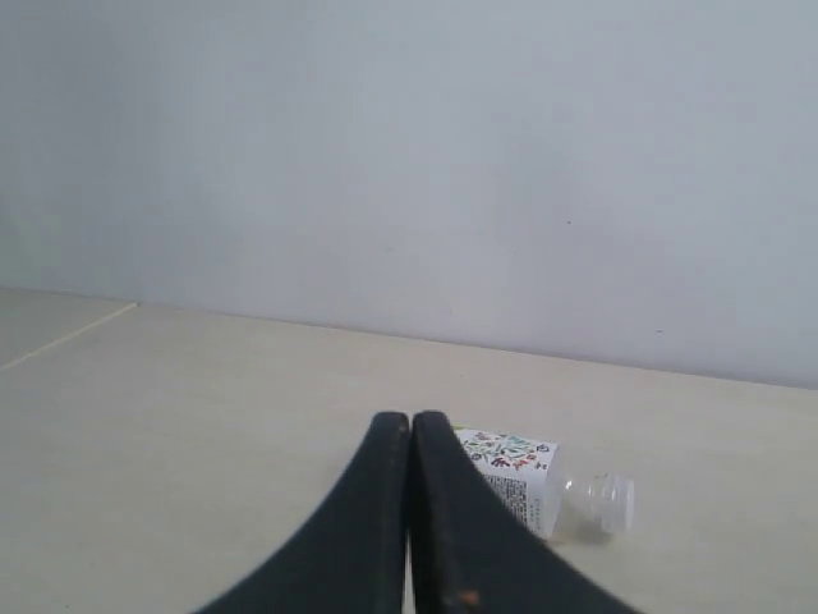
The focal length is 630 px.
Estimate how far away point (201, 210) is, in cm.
91.3
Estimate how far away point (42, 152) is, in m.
1.010
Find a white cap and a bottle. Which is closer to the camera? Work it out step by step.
White cap: pixel (617, 489), depth: about 46.4 cm
Bottle: pixel (564, 505), depth: about 52.0 cm
Compare the depths: 46.4 < 52.0
Answer: white cap
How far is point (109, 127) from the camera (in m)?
0.922
